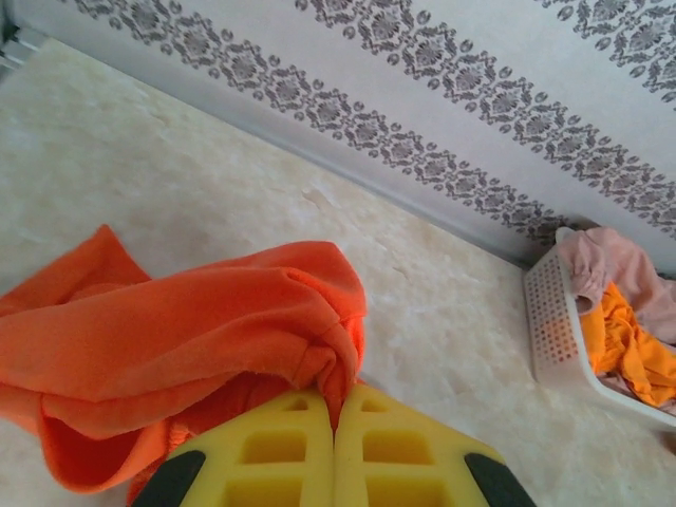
From where the camera stands, is pixel (x=506, y=43) or pixel (x=387, y=256) closer? Pixel (x=506, y=43)
Let me know the depth of pixel (x=608, y=331). 0.609 m
Which of pixel (x=493, y=398) and pixel (x=333, y=423) is at the greater distance from the camera? Pixel (x=493, y=398)
